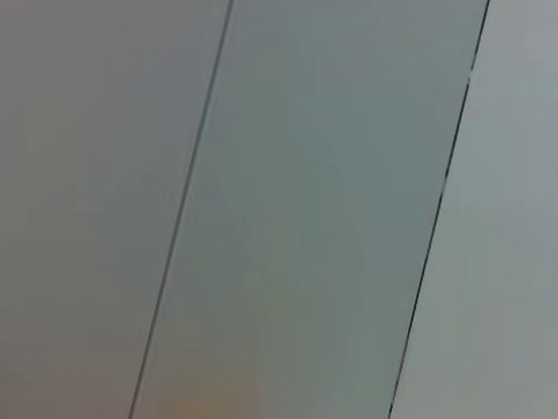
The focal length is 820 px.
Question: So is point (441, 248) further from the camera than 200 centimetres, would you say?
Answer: No

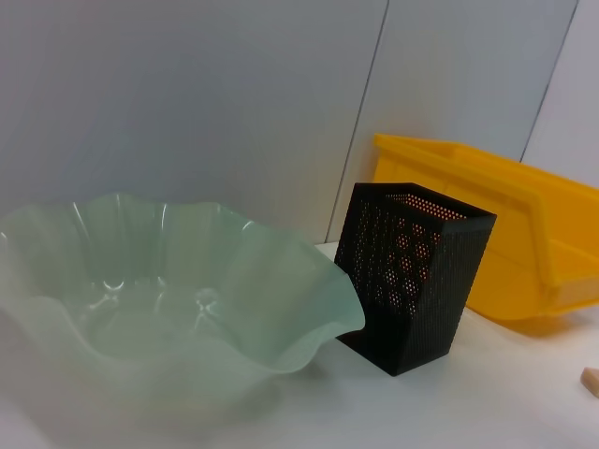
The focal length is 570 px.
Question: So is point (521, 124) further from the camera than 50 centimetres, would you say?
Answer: Yes

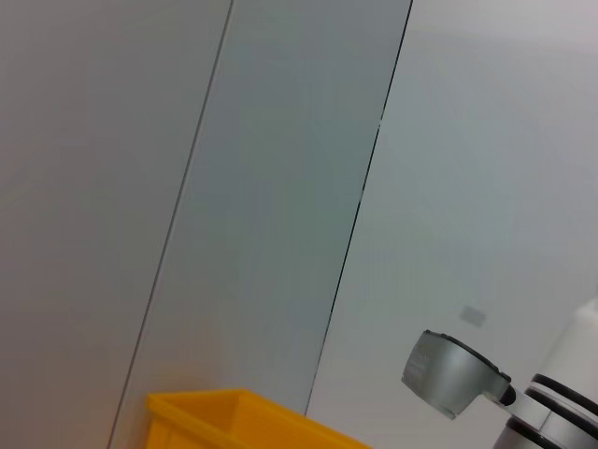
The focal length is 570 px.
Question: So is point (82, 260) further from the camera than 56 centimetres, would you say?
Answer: No

